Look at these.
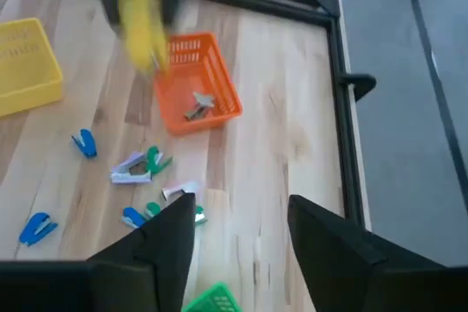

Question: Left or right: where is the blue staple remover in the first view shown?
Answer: left

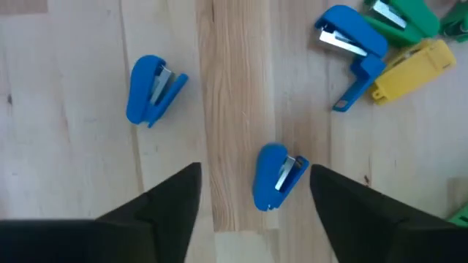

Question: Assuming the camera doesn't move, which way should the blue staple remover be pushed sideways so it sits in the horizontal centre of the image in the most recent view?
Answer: left

